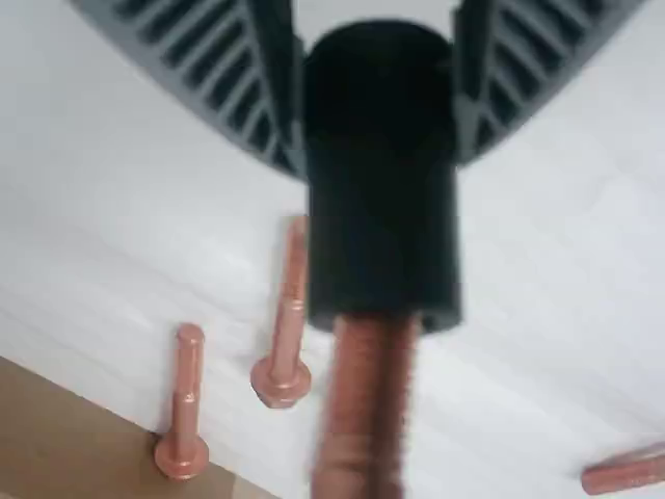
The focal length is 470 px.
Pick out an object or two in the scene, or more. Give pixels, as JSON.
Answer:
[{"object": "black cylindrical sleeve", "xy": [383, 198]}]

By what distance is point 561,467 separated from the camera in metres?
0.199

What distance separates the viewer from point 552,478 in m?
0.198

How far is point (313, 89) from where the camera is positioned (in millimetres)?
78

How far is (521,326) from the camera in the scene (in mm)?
200

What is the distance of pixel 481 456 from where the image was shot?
0.204 metres

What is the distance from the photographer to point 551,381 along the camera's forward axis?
20.0cm
